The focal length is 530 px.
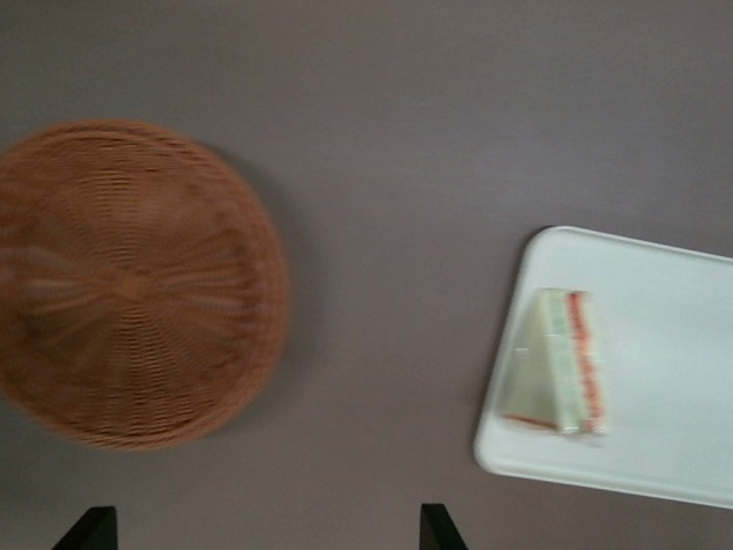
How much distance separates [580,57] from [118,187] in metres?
0.438

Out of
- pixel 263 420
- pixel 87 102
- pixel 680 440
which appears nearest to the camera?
pixel 87 102

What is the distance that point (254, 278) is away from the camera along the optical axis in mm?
471

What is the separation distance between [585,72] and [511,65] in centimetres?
7.0

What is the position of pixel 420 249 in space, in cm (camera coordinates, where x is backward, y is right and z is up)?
(-51.1, 5.2, 2.4)

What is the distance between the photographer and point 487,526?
1.837ft

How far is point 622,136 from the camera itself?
51.2 cm

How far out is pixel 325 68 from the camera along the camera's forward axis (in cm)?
48.1

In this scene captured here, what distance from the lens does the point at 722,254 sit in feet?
1.765

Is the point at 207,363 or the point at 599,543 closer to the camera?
the point at 207,363

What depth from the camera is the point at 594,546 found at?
57.4 centimetres

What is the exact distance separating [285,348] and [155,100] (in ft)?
0.846

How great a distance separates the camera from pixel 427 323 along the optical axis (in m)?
0.522

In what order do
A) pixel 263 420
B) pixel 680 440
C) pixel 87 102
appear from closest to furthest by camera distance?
pixel 87 102
pixel 263 420
pixel 680 440

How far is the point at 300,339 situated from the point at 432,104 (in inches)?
9.98

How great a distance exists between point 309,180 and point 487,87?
0.184m

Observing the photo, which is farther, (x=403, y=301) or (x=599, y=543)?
(x=599, y=543)

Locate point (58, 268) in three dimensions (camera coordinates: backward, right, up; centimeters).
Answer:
(-47.8, -28.8, 0.6)

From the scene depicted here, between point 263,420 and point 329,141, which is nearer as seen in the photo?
point 329,141

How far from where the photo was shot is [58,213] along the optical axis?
468mm

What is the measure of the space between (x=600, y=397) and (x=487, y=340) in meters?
0.124

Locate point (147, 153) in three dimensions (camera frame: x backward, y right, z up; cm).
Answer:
(-44.3, -18.7, 10.3)

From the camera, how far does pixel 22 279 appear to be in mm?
474
